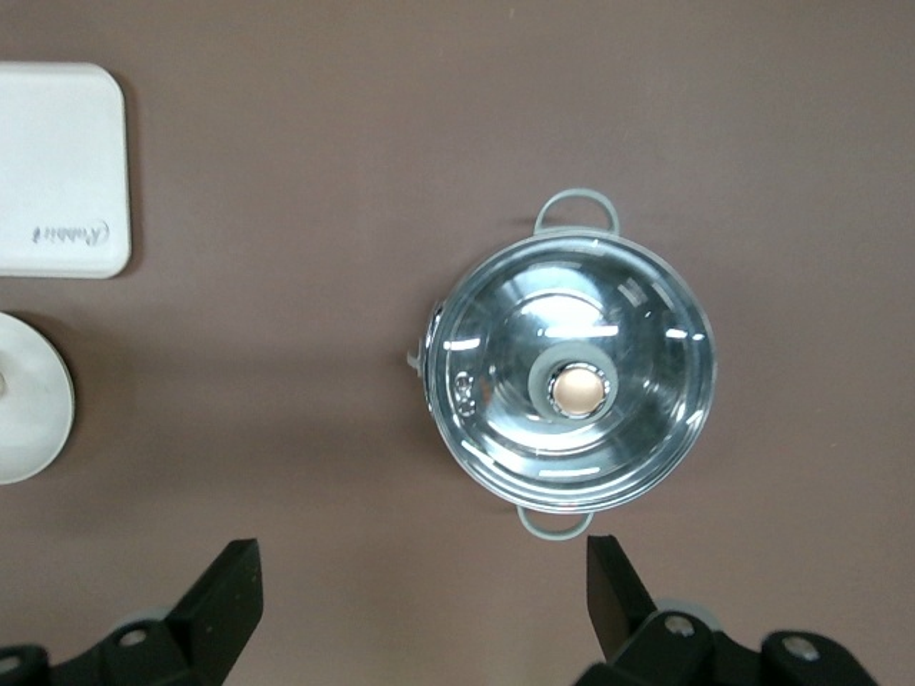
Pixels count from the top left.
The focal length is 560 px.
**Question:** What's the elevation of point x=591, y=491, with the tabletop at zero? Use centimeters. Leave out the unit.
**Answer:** 12.1

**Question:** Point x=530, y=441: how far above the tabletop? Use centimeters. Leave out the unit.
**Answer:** 8.6

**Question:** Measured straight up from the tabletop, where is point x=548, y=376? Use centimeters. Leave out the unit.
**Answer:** 17.4

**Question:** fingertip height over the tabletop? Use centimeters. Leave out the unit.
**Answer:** 44.1

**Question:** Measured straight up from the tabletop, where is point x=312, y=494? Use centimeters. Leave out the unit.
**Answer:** 0.0

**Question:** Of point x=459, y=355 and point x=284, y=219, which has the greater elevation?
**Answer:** point x=459, y=355

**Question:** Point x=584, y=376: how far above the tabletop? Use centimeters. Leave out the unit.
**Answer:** 18.2

